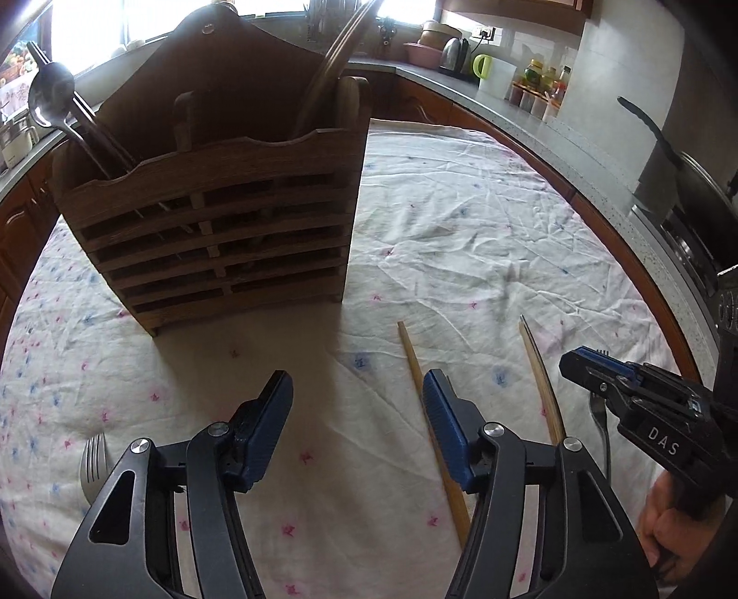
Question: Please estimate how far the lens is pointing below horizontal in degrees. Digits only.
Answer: 52

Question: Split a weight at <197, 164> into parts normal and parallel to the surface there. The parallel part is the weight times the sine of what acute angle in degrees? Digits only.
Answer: 90

